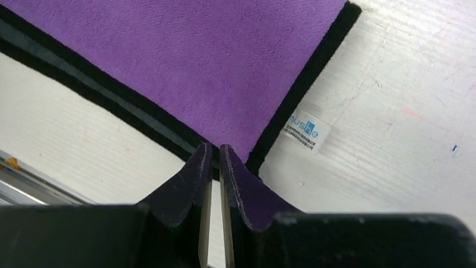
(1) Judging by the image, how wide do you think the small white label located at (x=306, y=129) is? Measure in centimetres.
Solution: Around 1.9 cm across.
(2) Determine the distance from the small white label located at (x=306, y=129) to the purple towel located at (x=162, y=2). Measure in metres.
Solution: My estimate is 0.128 m.
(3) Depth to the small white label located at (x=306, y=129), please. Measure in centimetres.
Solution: About 21.7 cm.
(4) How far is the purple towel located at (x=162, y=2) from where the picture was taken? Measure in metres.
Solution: The camera is 0.218 m from the purple towel located at (x=162, y=2).
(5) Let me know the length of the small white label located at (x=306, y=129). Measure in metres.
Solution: It measures roughly 0.027 m.
